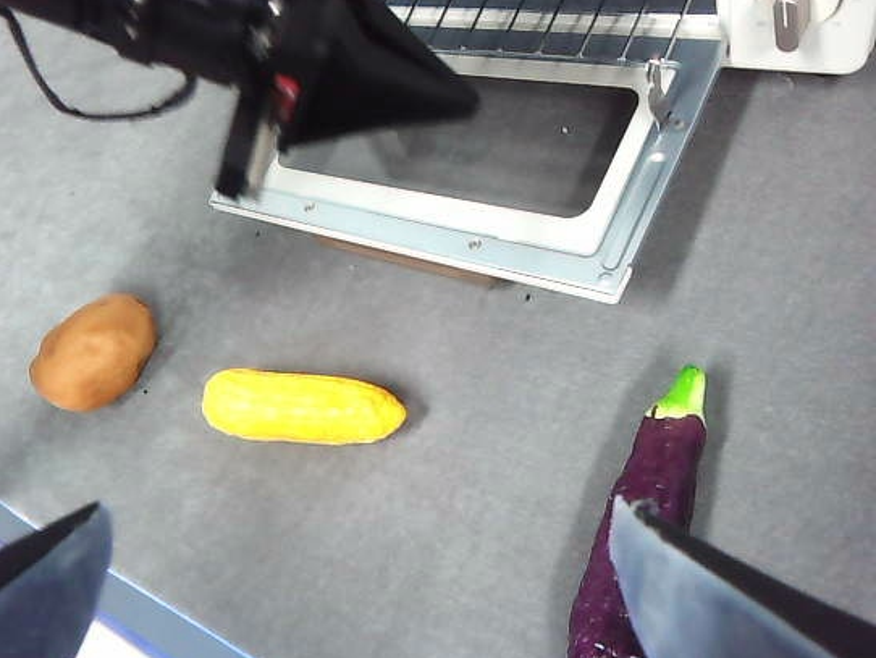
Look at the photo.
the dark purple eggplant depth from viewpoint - 32.8 centimeters
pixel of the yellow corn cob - (303, 406)
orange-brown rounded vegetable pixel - (92, 354)
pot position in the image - Not found
